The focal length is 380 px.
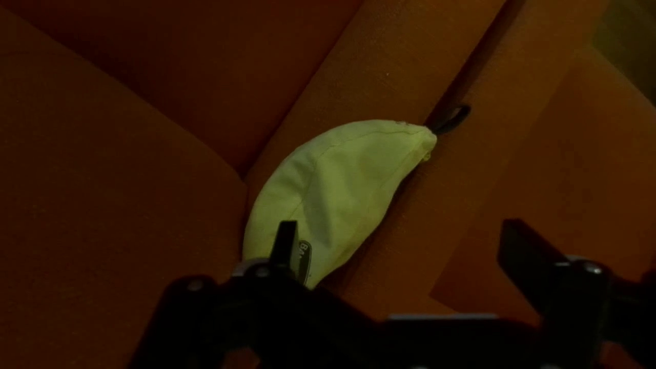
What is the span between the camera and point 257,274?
0.371 feet

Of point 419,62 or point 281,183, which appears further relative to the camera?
point 419,62

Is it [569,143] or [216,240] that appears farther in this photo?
[569,143]

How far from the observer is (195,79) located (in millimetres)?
449

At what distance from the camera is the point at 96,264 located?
17.0cm

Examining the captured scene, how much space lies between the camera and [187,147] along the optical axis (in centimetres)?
33.0

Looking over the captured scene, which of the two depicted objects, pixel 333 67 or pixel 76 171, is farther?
pixel 333 67

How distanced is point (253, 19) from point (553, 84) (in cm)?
33.8

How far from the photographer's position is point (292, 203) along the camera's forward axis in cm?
25.6

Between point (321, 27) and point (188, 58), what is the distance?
17.2 cm

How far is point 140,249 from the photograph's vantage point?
19.1 centimetres

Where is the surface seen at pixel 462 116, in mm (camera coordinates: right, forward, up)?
(109, 311, 58)

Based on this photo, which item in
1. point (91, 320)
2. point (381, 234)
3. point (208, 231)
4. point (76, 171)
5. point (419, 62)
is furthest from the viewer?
point (381, 234)

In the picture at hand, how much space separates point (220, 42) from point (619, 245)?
2.201ft

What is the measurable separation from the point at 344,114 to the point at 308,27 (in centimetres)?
23.2

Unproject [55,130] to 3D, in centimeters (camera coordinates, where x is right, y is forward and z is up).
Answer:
(-15.7, 21.6, 3.2)

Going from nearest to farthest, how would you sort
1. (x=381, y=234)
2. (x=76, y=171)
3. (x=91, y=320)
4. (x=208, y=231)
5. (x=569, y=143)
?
(x=91, y=320), (x=76, y=171), (x=208, y=231), (x=381, y=234), (x=569, y=143)

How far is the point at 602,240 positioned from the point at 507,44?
1.420 feet

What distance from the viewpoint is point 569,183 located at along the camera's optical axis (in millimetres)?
569

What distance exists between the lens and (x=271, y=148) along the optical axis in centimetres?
42.0

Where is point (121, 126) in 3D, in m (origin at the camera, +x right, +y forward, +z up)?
(-0.145, 0.261, 0.042)

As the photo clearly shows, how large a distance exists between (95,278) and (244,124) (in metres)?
0.330

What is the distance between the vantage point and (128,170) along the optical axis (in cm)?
22.7
